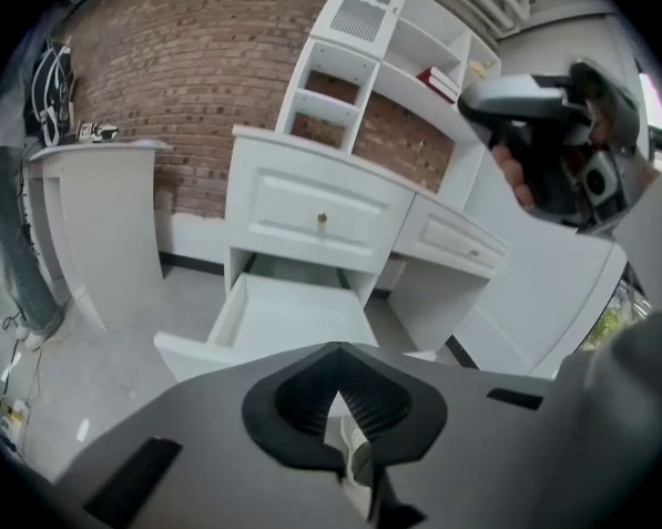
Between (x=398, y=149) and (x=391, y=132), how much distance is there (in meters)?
0.106

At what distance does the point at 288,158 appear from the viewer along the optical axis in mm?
270

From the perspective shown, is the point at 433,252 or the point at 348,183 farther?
the point at 433,252

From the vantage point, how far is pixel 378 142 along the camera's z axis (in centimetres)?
80.7

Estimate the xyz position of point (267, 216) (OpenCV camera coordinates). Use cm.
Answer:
(-12.8, -9.6, 31.9)

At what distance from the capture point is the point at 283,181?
0.292m

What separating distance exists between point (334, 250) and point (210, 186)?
0.915 metres

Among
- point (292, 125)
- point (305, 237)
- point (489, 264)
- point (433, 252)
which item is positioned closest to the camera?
point (305, 237)

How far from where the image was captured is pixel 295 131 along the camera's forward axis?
2.374 feet

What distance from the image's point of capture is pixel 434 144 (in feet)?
2.719

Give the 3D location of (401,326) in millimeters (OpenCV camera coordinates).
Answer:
(486, 432, 1067)

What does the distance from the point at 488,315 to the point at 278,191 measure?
1235 mm

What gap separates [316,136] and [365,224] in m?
0.728

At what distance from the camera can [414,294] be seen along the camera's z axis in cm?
102.9

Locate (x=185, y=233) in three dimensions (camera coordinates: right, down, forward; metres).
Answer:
(-0.920, -0.190, 0.866)

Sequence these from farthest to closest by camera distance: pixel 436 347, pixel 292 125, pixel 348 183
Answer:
pixel 436 347 > pixel 292 125 > pixel 348 183

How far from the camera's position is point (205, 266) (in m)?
0.960

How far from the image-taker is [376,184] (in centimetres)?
31.5

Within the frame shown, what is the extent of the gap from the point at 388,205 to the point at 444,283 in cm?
72.8

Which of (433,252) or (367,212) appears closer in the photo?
(367,212)

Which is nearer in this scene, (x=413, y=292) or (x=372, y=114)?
(x=372, y=114)

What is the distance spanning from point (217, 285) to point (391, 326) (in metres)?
1.146

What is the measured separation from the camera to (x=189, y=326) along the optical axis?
649mm
